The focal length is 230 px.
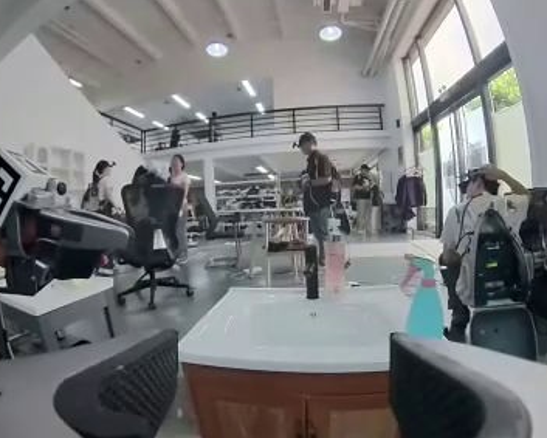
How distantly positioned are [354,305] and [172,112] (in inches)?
327.60

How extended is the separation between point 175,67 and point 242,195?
468.2 centimetres

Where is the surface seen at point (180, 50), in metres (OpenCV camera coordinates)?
(-2.966, -5.338, 6.203)

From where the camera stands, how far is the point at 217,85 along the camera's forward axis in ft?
21.342

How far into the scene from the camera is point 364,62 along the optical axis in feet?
19.764

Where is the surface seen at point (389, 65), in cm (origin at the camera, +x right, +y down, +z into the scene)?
(324.1, -431.8, 545.8)

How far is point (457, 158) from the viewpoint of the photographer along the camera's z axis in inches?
139.46

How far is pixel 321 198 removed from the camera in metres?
2.605

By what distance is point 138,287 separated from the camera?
79.77 inches

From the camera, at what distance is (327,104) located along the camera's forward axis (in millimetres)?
6476

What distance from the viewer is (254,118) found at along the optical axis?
6.898 metres

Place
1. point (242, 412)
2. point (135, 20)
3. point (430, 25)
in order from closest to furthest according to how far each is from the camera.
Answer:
point (242, 412) < point (430, 25) < point (135, 20)

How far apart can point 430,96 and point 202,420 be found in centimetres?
607.3

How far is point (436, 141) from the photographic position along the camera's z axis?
165.90 inches

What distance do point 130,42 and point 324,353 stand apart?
8417 millimetres

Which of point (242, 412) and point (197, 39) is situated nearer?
point (242, 412)

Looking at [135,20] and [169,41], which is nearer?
[135,20]

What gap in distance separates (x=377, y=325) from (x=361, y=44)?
8.052 metres

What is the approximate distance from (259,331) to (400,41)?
671.9 centimetres

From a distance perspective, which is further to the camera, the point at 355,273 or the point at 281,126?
the point at 281,126

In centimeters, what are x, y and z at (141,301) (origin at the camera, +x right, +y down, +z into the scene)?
(-124.6, 77.5, 198.9)

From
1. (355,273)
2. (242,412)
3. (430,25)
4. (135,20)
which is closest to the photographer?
(242,412)

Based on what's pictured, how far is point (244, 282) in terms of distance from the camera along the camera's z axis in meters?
2.543
